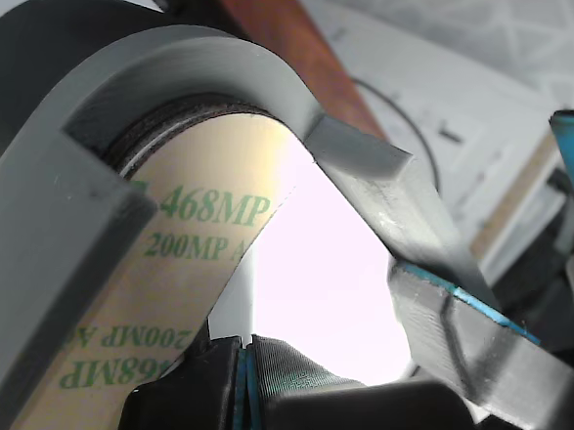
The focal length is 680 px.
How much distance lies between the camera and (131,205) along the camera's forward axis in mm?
75

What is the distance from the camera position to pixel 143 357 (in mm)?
108

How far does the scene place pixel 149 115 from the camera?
0.10 metres

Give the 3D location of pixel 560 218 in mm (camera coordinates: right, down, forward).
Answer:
(867, 8, 1988)

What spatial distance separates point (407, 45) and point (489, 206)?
60.5 centimetres

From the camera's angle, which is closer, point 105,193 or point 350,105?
point 105,193

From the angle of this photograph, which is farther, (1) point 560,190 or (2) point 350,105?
(1) point 560,190

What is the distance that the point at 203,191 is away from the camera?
0.10 m

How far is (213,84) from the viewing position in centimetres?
10.3

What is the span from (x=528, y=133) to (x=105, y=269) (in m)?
1.78

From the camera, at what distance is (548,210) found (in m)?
1.99

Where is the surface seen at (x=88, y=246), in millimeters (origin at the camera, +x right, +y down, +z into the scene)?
(-23, 4, 75)

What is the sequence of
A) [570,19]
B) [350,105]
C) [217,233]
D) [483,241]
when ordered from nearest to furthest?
[217,233] < [350,105] < [483,241] < [570,19]

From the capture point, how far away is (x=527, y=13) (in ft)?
6.63

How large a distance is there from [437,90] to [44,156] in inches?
70.79

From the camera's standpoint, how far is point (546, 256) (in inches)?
77.82

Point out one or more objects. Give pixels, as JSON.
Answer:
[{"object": "protective film", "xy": [180, 272]}]

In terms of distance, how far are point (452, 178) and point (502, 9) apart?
78.7 centimetres
